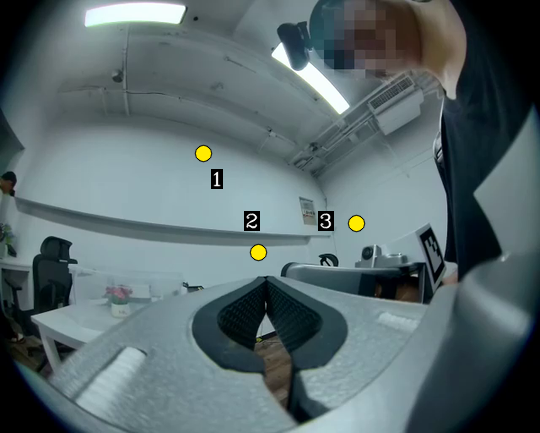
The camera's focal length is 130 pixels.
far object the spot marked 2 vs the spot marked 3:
spot marked 3
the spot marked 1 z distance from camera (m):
1.57
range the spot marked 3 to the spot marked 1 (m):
2.78
